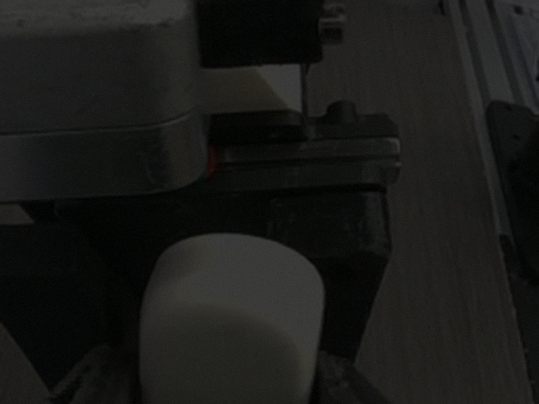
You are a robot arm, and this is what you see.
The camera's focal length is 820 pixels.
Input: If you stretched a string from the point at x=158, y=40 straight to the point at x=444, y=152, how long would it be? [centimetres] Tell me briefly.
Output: Straight line: 51.9 centimetres.
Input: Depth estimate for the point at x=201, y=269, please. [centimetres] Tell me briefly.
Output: I'd estimate 12.2 centimetres.
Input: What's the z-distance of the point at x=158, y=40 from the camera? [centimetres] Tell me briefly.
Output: Estimated at 9.1 centimetres.
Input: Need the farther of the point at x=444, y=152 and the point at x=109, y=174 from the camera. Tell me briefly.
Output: The point at x=444, y=152, I'd say.
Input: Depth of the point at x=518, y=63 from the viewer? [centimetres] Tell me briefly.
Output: The camera is 73.5 centimetres from the point at x=518, y=63.
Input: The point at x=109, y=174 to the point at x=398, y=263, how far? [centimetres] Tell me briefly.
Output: The distance is about 40.1 centimetres.
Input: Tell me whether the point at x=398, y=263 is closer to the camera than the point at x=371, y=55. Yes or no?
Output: Yes.
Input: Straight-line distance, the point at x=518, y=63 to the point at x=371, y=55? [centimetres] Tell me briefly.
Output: It's about 14.6 centimetres.
